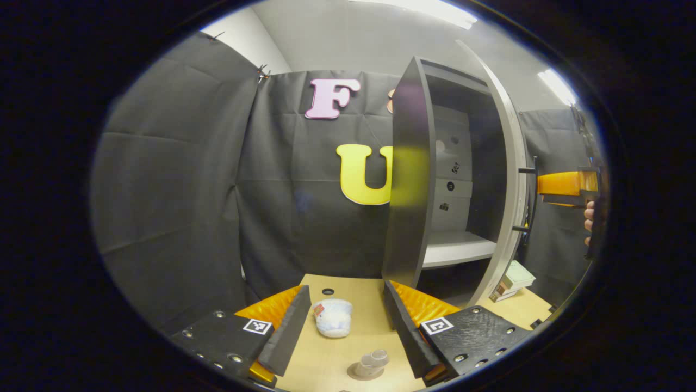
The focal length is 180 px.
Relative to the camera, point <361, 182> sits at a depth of 79.4 cm.
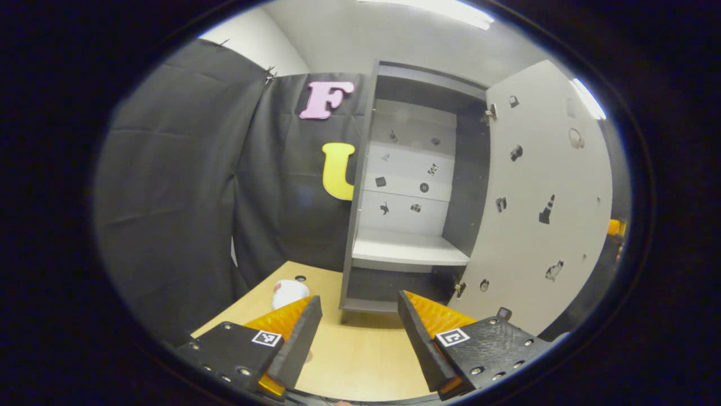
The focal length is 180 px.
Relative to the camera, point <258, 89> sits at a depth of 80.6 cm.
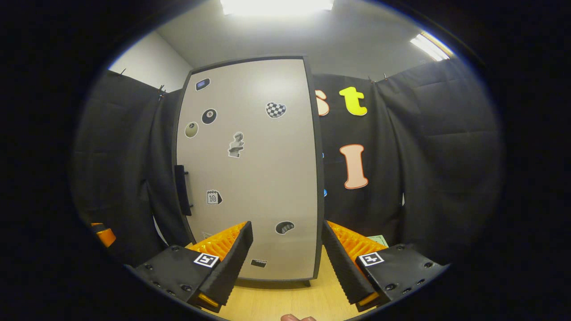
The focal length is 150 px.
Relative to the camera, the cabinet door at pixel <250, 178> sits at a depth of 31.2 cm.
